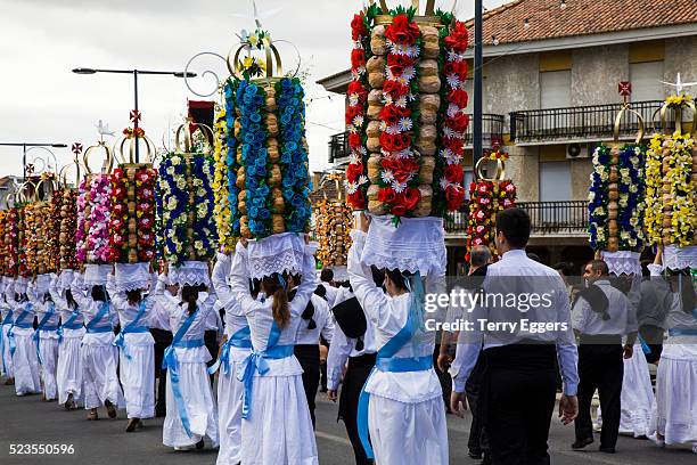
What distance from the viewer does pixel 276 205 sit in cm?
1072

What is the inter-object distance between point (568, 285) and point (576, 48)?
21.1 m

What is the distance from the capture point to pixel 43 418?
1697 cm

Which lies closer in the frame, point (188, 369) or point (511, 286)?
point (511, 286)

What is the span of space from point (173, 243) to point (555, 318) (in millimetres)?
7469

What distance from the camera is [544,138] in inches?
1483

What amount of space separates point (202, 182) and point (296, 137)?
13.4 feet

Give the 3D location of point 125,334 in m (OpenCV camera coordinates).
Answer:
(-3.07, 1.41, 16.02)

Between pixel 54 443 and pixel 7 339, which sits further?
pixel 7 339

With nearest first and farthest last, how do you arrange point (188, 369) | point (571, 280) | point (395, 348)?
1. point (395, 348)
2. point (188, 369)
3. point (571, 280)

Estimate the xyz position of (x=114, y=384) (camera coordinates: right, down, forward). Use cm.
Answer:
(-341, 221, 1691)

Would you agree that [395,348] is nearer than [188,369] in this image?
Yes

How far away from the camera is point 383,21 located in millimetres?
8586

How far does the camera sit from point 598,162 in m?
15.3

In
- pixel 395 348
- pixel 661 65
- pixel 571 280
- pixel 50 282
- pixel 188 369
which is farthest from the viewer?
pixel 661 65

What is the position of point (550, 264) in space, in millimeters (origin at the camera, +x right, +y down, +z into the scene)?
(6760, 1085, 38812)

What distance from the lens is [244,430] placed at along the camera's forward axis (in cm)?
1026

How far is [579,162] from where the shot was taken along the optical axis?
37.6 meters

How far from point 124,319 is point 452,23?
871 centimetres

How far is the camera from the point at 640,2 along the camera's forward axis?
38.3m

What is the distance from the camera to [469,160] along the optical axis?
38625 mm

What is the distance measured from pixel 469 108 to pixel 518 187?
512 cm

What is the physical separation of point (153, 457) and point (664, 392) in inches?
226
